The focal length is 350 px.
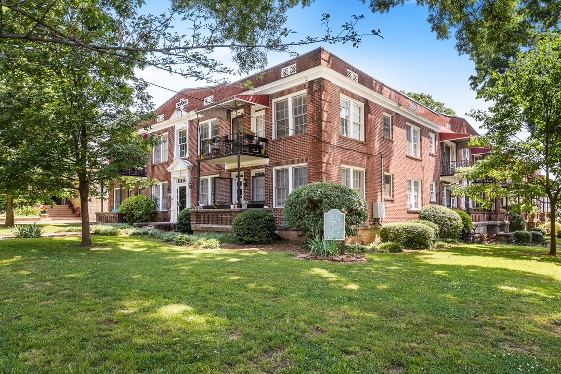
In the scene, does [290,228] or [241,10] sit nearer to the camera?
[241,10]

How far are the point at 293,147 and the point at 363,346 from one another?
11.9 metres

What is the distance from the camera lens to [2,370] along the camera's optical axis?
3.04 m

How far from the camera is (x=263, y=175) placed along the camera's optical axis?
16328mm

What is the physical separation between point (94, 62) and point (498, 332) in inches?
295

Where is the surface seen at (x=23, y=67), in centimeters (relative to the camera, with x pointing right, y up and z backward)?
(-471, 220, -634)

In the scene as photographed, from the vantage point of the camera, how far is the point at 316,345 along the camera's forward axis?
3602mm

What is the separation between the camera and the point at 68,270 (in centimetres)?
724

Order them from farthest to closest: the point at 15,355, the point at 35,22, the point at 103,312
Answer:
the point at 35,22
the point at 103,312
the point at 15,355

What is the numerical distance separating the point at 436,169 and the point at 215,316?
2150 centimetres

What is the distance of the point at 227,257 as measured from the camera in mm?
9633

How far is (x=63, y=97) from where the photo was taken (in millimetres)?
9617

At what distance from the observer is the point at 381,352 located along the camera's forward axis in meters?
3.44

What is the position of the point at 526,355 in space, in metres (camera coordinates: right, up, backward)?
(2.46, -1.69, -3.46)

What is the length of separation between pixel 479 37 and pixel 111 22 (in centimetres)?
771

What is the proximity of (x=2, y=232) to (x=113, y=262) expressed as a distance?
10.8m

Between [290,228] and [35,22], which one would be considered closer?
[35,22]

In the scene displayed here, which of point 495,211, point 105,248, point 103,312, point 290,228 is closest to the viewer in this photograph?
point 103,312

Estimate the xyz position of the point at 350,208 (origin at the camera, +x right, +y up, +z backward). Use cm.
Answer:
(249, -77, -1227)

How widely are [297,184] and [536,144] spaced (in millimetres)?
9107

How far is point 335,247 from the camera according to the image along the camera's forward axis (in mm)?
10391

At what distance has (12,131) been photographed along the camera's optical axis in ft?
30.2
